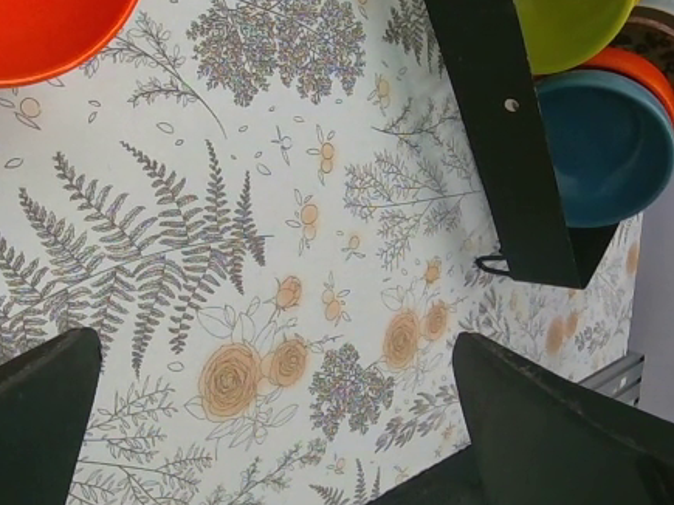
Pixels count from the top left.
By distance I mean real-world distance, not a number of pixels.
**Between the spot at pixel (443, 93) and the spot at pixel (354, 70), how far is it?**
They're about 9.3 cm apart.

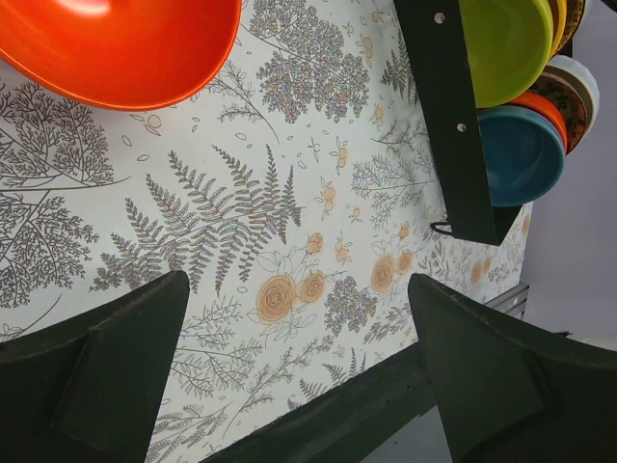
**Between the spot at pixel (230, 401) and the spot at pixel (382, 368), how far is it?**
They're about 21.4 cm apart.

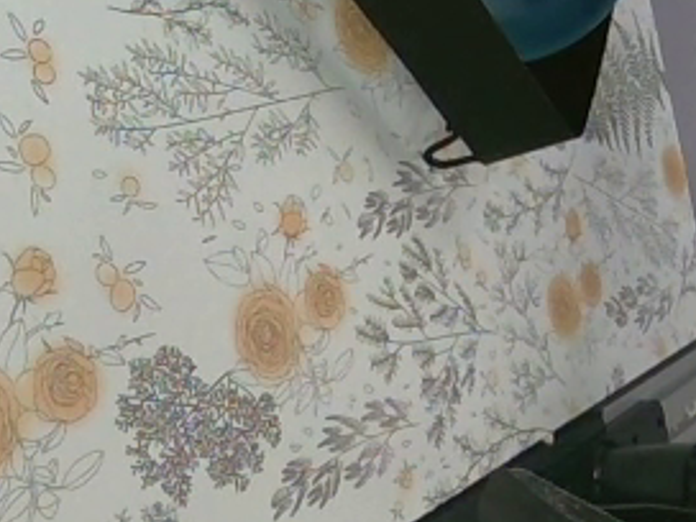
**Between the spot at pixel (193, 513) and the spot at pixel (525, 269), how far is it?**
They're about 28.9 cm apart.

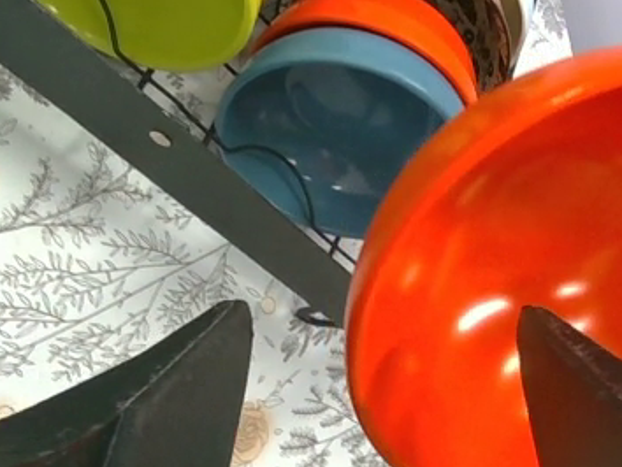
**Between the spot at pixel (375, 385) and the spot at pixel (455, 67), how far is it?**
They're about 18.6 cm apart.

